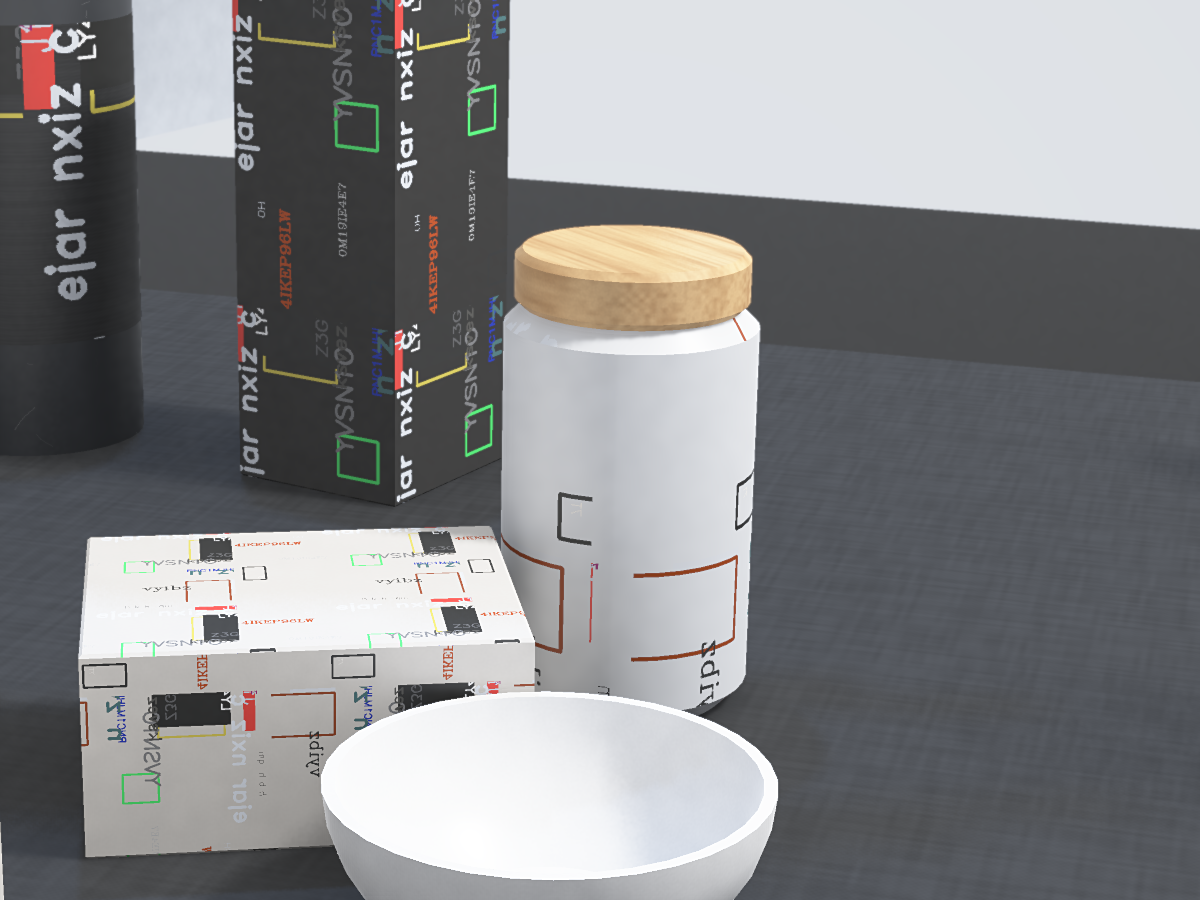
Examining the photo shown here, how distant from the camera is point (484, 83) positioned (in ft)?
2.852

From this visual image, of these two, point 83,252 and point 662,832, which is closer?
point 662,832

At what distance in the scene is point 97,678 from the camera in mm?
595

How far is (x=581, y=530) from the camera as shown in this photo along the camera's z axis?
67.1cm

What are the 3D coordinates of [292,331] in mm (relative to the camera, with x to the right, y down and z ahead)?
(-103, -40, 869)

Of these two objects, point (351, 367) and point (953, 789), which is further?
point (351, 367)

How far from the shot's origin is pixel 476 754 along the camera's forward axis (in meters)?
0.607

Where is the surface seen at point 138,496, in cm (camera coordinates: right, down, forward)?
(-15.4, 1.6, 87.0)

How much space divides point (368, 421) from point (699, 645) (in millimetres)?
213

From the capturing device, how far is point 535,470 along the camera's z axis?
26.58 inches

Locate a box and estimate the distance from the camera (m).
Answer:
(271, 671), 0.601 m

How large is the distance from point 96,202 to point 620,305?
1.003ft

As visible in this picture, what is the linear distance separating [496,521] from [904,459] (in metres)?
0.164

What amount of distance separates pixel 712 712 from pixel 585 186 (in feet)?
15.139

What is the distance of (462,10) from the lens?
850 mm

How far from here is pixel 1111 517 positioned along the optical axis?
2.863 feet

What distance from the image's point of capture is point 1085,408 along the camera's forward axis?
100.2 centimetres

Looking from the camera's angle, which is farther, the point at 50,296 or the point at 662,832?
the point at 50,296
